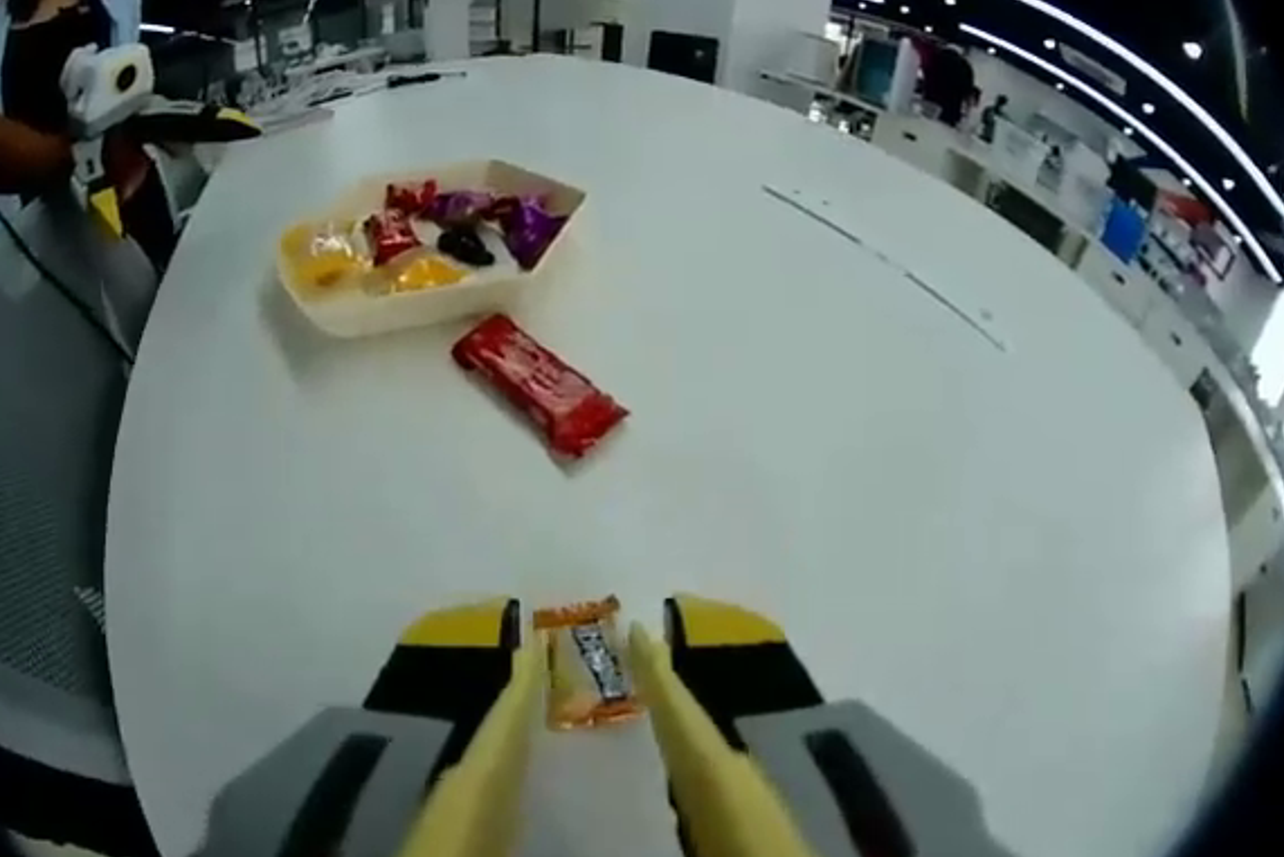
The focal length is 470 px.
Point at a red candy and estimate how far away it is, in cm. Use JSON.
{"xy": [572, 415], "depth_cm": 19.1}
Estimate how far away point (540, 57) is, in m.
1.414
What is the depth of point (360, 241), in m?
0.285
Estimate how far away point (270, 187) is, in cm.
41.9
